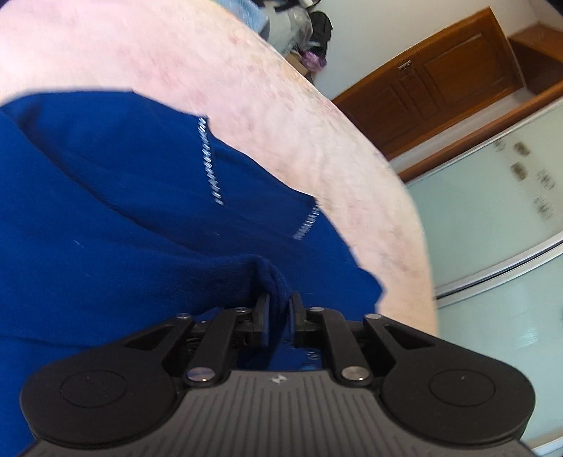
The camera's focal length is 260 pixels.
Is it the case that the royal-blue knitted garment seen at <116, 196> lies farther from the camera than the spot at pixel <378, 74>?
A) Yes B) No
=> B
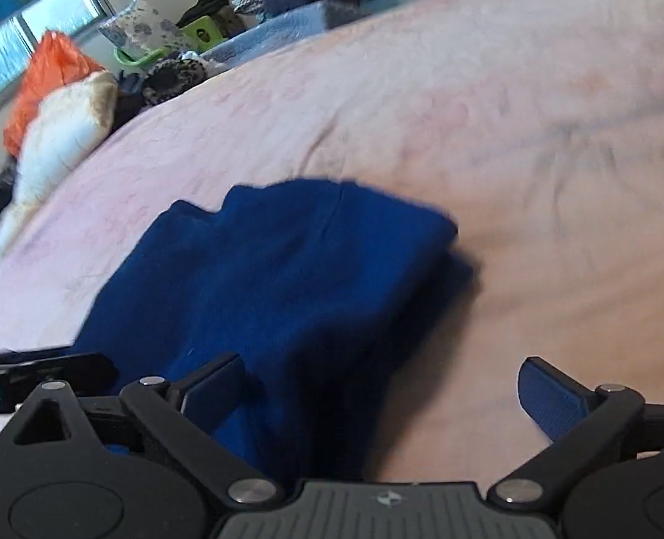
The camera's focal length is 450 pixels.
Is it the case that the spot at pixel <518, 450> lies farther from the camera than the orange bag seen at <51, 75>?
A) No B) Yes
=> A
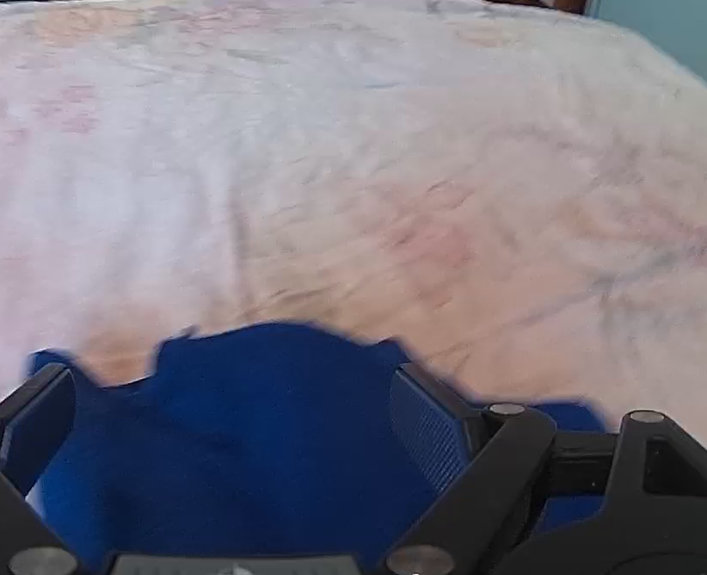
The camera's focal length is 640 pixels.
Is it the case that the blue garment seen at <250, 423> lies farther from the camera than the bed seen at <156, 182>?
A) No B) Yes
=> A
